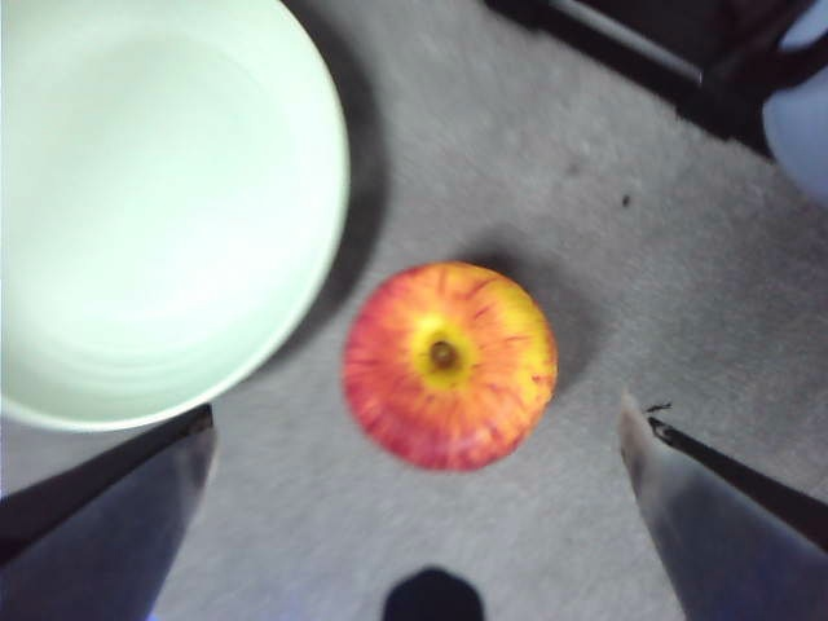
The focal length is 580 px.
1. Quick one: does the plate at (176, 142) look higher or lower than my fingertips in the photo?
Higher
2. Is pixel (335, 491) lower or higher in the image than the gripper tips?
Lower
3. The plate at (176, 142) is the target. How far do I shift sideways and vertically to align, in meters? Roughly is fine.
Left: 0.11 meters, up: 0.05 meters
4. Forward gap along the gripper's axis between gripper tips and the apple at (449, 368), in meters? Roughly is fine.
About 0.05 meters
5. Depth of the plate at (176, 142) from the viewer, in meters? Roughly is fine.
About 0.26 meters
